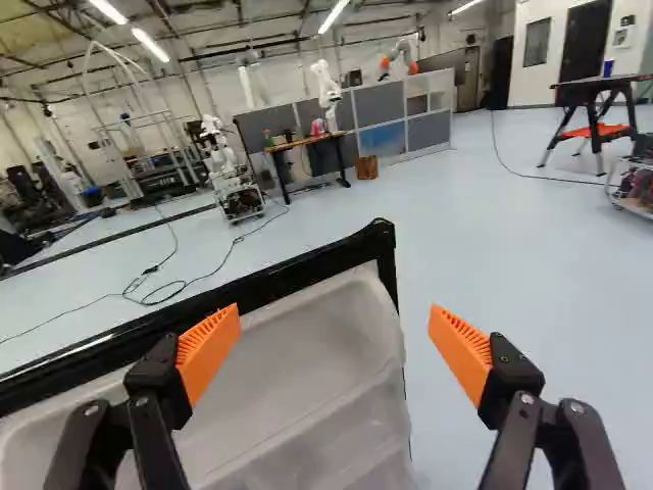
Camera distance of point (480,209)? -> Its depth is about 85.1 in.
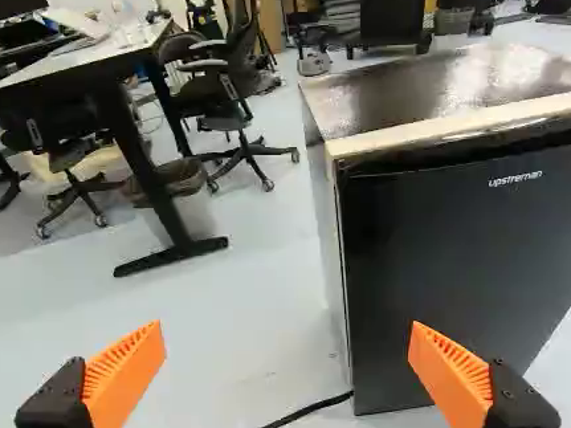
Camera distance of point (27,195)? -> Its depth is about 94.6 in.
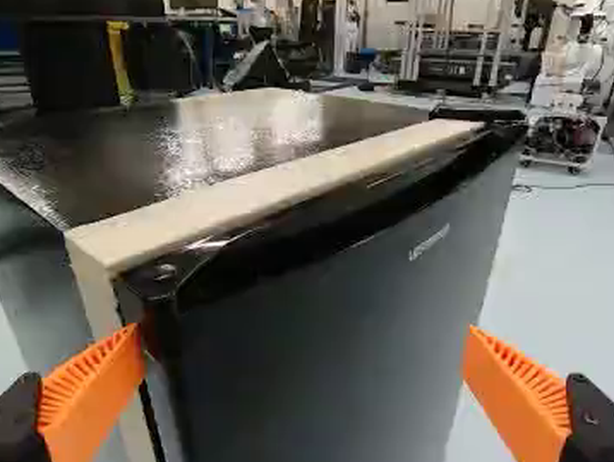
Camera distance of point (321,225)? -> Its depth is about 9.4 in.
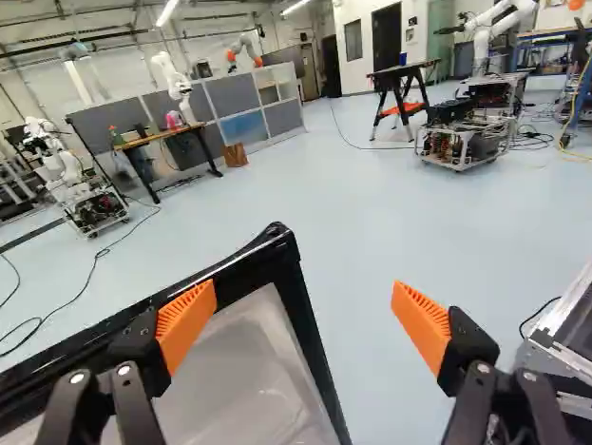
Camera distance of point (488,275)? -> Its depth is about 41.0 in.
